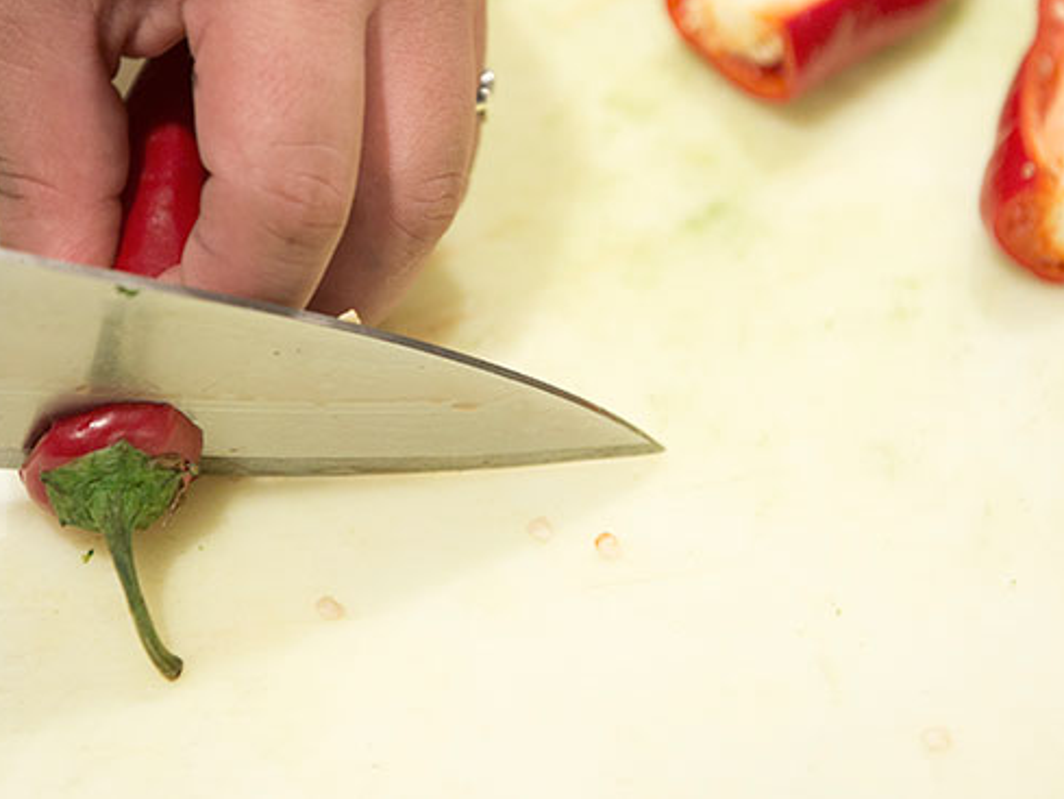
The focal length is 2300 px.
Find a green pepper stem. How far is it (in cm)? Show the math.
Location: (133, 588)
Edges: (107, 508), (168, 678)
Span in the image = sqrt((168 - 107)^2 + (678 - 508)^2) = 181 px
Actual span ≈ 2.8 cm
Depth = focal length * actual span / span in the image = 2300 * 2.8 / 181 = 35.6 cm
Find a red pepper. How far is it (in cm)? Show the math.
Location: (133, 438)
Edges: (155, 665), (172, 51)
Span in the image = sqrt((172 - 155)^2 + (665 - 51)^2) = 614 px
Actual span ≈ 9.7 cm
Depth = focal length * actual span / span in the image = 2300 * 9.7 / 614 = 36.3 cm
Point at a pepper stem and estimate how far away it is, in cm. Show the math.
Location: (118, 514)
Edges: (105, 447), (168, 678)
Span in the image = sqrt((168 - 105)^2 + (678 - 447)^2) = 239 px
Actual span ≈ 3.8 cm
Depth = focal length * actual span / span in the image = 2300 * 3.8 / 239 = 36.6 cm
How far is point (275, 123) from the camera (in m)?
0.333
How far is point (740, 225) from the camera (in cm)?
43.5
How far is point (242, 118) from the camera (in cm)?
33.4
